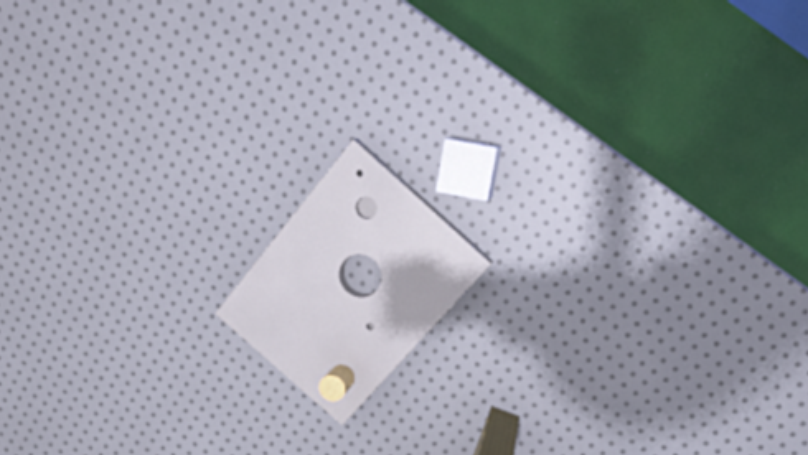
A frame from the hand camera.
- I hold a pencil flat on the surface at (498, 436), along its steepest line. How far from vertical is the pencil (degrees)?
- About 0 degrees.
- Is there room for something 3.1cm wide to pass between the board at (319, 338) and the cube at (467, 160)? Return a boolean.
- False
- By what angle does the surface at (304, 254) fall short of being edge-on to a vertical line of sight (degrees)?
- About 90 degrees.
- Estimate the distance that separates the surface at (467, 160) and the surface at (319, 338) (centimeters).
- About 17.0cm.
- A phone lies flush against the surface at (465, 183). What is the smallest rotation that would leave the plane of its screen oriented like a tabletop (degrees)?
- About 0 degrees.
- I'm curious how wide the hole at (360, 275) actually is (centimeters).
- About 3.1cm.
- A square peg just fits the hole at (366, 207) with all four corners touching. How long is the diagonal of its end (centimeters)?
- About 1.5cm.
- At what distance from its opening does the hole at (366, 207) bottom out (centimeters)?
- About 0.6cm.
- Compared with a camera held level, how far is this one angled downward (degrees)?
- About 75 degrees.
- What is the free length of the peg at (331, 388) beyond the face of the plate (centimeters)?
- About 2.4cm.
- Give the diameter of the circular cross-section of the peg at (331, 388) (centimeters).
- About 1.9cm.
